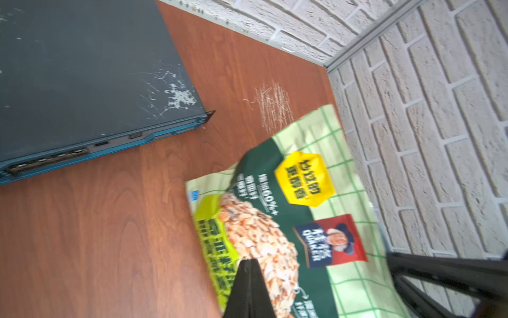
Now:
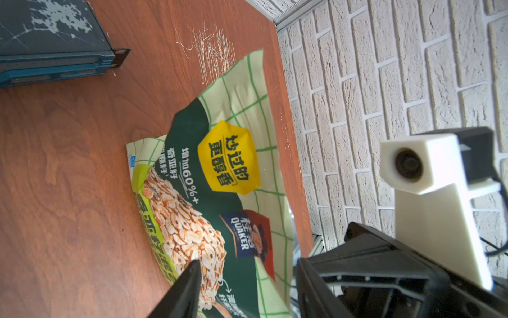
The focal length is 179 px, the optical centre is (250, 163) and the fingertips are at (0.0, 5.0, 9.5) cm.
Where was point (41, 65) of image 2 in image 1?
[169, 127]
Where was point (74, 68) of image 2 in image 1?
[183, 127]
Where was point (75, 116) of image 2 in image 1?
[180, 157]
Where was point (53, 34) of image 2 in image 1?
[177, 109]
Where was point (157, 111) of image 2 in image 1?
[229, 151]
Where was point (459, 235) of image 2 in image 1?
out of view
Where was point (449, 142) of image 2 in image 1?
out of view
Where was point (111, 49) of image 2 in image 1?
[205, 112]
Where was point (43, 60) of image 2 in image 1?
[171, 124]
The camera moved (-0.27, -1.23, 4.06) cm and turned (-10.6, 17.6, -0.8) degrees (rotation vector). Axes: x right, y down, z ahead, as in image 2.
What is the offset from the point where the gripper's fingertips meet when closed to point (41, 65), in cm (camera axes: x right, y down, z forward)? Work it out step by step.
In image 1: (169, 127)
Lens distortion: small
Without the rotation = (169, 127) rotated by (10.6, -17.6, 0.8) degrees = (81, 75)
Disparity in x = 81 - 41 = 40 px
Pixels from centre = 81 - 250 = -169 px
Depth = (focal length × move right - pixels from centre × move ahead) / disparity = (179 × (-0.27) - (-169) × 4.06) / 40 = (-48.33 - (-686.14)) / 40 = 637.81 / 40 = 15.9 cm
Right of the camera ≈ -18.6 cm
Down from the camera ≈ -8.3 cm
From the fingertips = (right, down, depth) - fingertips = (-18.6, -8.3, 15.9) - (0.0, 5.0, 9.5) = (-18.6, -13.3, 6.4) cm
Is that point where the fingertips would close? no
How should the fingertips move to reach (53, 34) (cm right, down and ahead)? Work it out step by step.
In image 1: (177, 109)
Lens distortion: small
Without the rotation = (177, 109) rotated by (10.6, -17.6, 0.8) degrees = (91, 51)
Disparity in x = 91 - 53 = 38 px
Pixels from centre = 91 - 250 = -159 px
Depth = (focal length × move right - pixels from centre × move ahead) / disparity = (179 × (-0.27) - (-159) × 4.06) / 38 = (-48.33 - (-645.54)) / 38 = 597.21 / 38 = 15.7 cm
Right of the camera ≈ -17.3 cm
Down from the camera ≈ -10.7 cm
From the fingertips = (right, down, depth) - fingertips = (-17.3, -10.7, 15.7) - (0.0, 5.0, 9.5) = (-17.3, -15.7, 6.2) cm
Is that point where the fingertips would close? no
